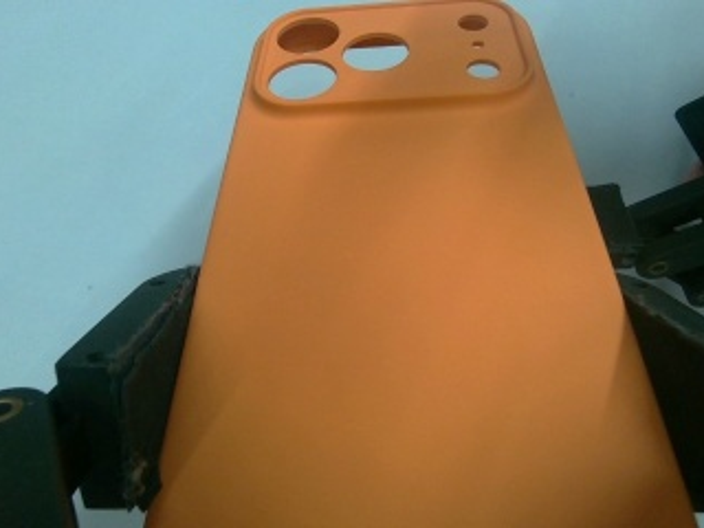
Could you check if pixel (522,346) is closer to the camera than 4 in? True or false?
true

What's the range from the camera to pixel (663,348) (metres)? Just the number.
0.075

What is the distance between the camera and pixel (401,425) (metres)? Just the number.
0.072

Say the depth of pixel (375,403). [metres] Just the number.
0.074

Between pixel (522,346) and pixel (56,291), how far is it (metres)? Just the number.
0.165

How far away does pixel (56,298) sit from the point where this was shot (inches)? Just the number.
6.7

